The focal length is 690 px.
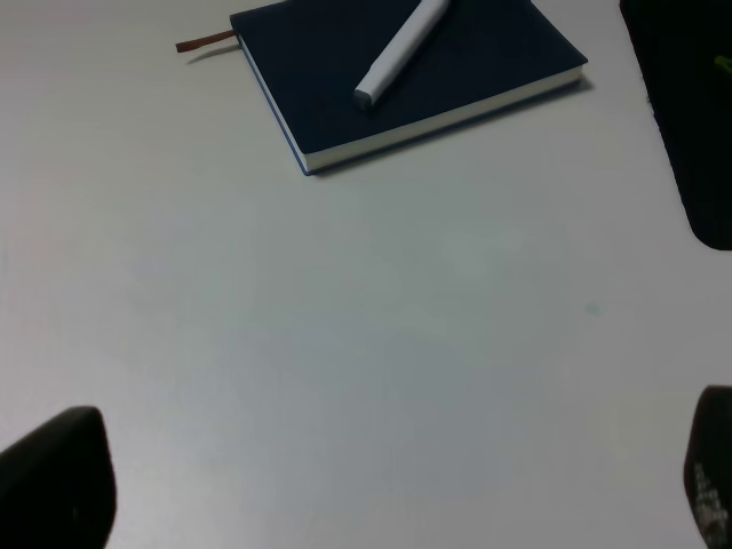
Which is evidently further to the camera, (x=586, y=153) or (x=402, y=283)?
(x=586, y=153)

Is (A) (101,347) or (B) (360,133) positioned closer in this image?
(A) (101,347)

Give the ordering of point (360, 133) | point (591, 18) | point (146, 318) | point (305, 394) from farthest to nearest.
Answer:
point (591, 18) → point (360, 133) → point (146, 318) → point (305, 394)

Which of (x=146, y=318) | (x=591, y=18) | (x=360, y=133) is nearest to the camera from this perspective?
(x=146, y=318)

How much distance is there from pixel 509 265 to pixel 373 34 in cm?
20.8

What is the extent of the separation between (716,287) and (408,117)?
0.216 metres

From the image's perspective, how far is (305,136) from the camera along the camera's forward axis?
17.84 inches

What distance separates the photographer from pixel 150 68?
1.694 feet

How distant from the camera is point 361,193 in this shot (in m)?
0.452

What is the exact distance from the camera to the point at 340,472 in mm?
355

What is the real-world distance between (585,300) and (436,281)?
0.285ft

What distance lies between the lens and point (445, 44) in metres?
0.505

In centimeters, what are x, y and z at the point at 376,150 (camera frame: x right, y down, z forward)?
(0.8, -8.2, 47.2)

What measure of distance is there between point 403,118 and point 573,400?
8.31 inches

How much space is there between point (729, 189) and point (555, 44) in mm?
156

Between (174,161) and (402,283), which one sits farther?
(174,161)

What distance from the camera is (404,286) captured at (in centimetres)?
41.4

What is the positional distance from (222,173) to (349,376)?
0.557 feet

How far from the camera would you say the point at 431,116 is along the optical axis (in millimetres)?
465

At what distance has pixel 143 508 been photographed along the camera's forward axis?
347 mm

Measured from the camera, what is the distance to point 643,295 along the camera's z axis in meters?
0.410

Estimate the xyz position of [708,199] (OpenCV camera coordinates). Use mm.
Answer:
(218, -45, 445)

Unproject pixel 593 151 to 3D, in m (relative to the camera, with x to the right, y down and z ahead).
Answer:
(0.153, -0.080, 0.470)
